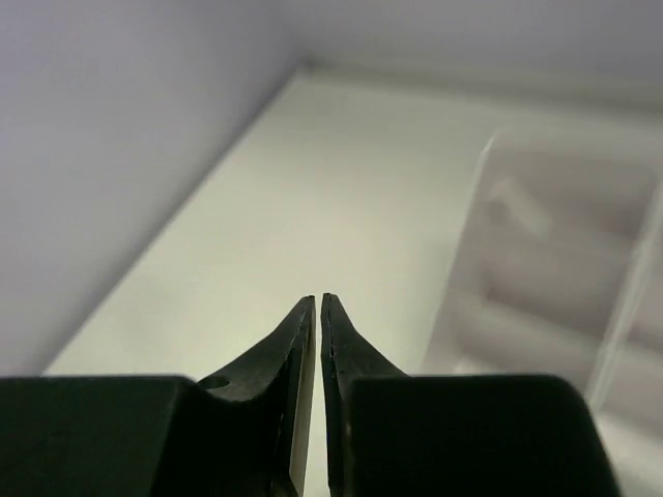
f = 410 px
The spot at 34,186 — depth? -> around 48.2 cm
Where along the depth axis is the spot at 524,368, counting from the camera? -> around 27.3 cm
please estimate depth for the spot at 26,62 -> around 43.4 cm
